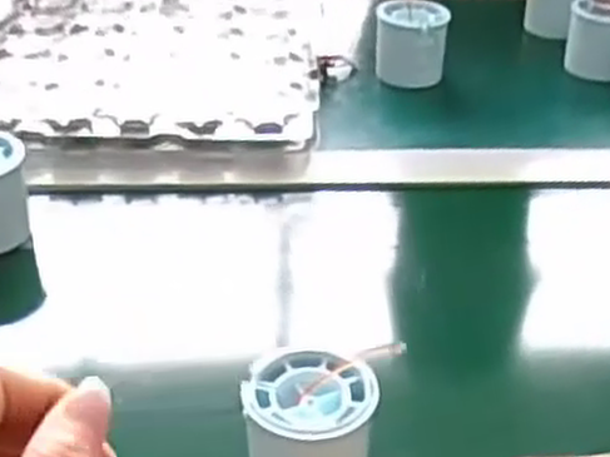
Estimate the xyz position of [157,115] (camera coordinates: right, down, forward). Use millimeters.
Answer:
(-94, -72, 641)

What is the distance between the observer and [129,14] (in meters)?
0.76

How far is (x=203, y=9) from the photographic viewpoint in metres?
0.77

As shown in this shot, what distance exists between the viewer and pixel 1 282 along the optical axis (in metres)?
0.59

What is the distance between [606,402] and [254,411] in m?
0.80

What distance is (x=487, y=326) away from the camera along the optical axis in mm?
1129

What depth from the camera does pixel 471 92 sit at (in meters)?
0.76

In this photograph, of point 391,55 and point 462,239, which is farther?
point 462,239

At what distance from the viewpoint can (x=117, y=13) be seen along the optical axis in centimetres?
76.4

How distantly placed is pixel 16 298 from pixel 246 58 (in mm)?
233

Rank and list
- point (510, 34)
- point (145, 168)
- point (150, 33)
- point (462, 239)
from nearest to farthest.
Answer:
point (145, 168) < point (150, 33) < point (510, 34) < point (462, 239)

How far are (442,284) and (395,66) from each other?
1.472ft

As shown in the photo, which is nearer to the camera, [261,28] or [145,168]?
[145,168]

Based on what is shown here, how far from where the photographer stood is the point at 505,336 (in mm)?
1124

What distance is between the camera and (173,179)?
0.66m

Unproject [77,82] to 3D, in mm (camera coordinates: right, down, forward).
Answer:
(-150, -97, 664)

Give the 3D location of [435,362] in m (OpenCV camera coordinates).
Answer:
(0.158, 0.162, 1.161)

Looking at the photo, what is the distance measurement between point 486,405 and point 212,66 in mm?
632

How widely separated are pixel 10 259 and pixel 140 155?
0.365 ft

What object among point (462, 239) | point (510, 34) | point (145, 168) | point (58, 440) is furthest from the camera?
point (462, 239)

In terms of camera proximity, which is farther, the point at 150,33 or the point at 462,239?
the point at 462,239

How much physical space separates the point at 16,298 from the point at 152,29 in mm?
243

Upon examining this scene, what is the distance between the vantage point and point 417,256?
1.14 metres
